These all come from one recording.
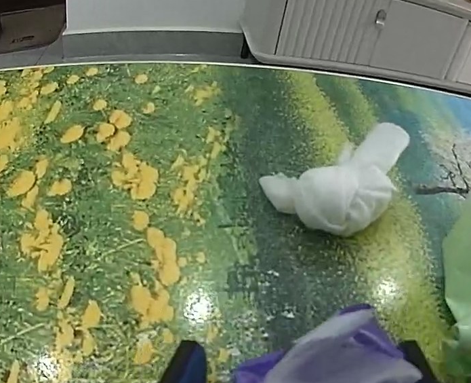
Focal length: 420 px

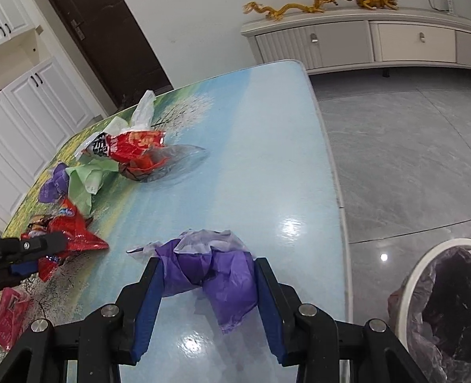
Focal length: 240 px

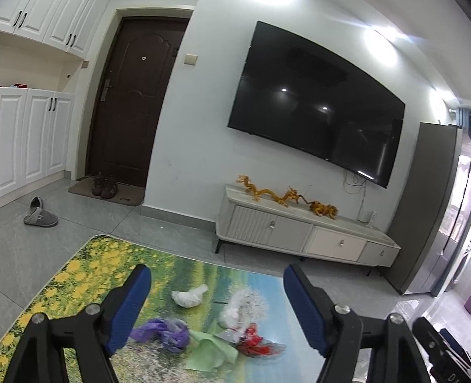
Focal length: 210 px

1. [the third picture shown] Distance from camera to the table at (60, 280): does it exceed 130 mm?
yes
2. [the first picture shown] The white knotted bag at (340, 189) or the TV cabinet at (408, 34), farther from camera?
The TV cabinet, it's more distant.
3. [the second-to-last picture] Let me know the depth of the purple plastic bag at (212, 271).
Roughly 109 mm from the viewpoint.
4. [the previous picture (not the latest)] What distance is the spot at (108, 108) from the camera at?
2181 mm or so.
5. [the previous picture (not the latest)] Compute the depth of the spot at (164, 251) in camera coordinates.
The camera is 124 mm from the spot at (164, 251).
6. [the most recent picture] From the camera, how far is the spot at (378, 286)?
Roughly 1500 mm from the viewpoint.
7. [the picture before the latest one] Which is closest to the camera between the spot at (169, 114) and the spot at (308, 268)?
Pretty sure it's the spot at (308, 268).
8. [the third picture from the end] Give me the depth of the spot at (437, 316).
About 153 mm.
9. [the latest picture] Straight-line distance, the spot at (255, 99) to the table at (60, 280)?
The distance is about 1417 mm.
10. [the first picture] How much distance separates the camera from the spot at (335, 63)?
1153 mm.
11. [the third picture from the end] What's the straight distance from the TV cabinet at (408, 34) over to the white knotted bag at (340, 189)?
Just about 1142 mm.
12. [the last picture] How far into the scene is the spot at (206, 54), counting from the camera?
I'd say 1298 mm.
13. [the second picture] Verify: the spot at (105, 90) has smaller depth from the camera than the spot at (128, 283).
no
